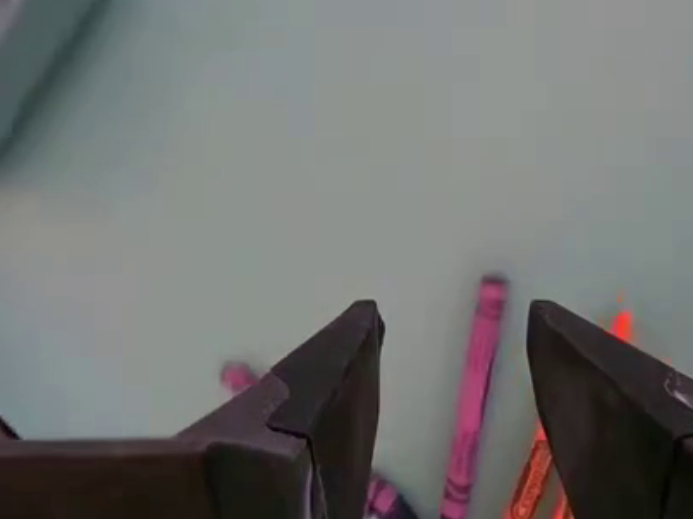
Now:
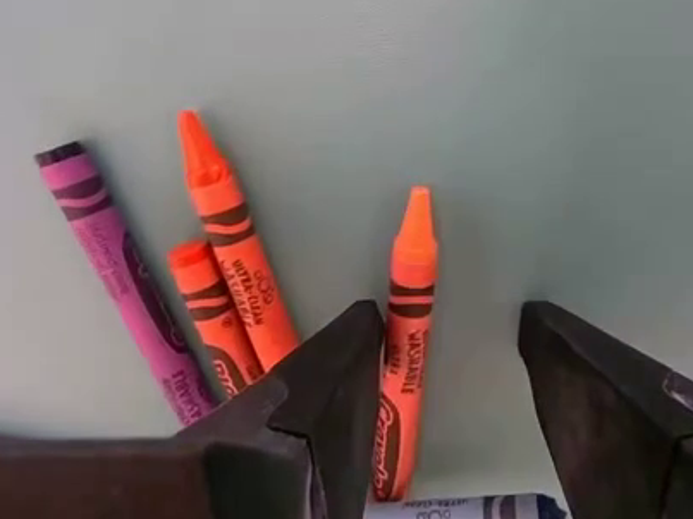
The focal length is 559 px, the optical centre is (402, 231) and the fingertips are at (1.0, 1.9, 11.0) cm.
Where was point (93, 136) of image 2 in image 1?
[506, 270]
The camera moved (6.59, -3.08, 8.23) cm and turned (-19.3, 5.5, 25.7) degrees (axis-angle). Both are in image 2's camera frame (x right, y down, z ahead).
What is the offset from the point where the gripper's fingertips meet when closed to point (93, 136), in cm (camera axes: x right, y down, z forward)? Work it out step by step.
Same point in image 1: (506, 270)
Lens distortion: small
Without the rotation = (506, 270) rotated by (19.3, -5.5, -25.7) degrees = (420, 46)
Parallax in x = 420 - 93 = 327 px
Pixels from centre = 420 - 402 = 18 px
Depth = (focal length × move right - pixels from centre × move ahead) / parallax = (559 × 6.59 - 18 × 8.23) / 327 = (3683.81 - 148.14) / 327 = 3535.67 / 327 = 10.8 cm
Right of the camera = (x - centre x) × depth / focal length = (93 - 402) × 10.8 / 559 = -6.0 cm
Down from the camera = (y - centre y) × depth / focal length = (136 - 231) × 10.8 / 559 = -1.8 cm
From the fingertips = (right, down, depth) - fingertips = (-6.0, -1.8, 10.8) - (1.0, 1.9, 11.0) = (-7.0, -3.7, -0.2) cm
Between the fingers? no
